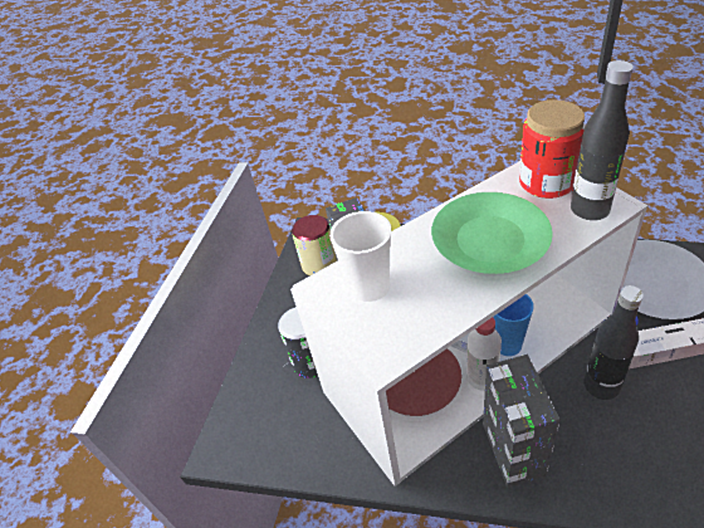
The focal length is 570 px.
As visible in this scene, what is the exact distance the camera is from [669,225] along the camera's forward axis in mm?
2120

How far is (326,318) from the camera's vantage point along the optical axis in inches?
29.38

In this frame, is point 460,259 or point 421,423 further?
point 421,423

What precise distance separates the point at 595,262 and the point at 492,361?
10.99 inches

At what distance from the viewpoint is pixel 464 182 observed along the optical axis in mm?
2471

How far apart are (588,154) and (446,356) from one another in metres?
0.414

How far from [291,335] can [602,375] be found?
1.624 feet

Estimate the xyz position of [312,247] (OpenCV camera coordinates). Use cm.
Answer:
(-7.3, -3.3, 110.6)

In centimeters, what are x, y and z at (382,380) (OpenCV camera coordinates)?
(3.7, 13.7, 66.9)

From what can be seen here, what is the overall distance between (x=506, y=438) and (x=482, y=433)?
133 millimetres

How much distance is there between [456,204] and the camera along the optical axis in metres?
0.842

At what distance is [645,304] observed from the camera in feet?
3.258

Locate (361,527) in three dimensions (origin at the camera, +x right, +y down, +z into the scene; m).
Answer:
(0.029, 0.698, 1.525)

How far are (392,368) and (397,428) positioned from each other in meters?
0.261

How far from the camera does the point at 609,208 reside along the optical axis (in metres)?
0.794

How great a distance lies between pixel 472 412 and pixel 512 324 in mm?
156

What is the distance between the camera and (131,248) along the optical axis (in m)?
2.448

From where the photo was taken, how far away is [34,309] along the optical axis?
7.451 ft

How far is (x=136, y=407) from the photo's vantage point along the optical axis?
941 millimetres
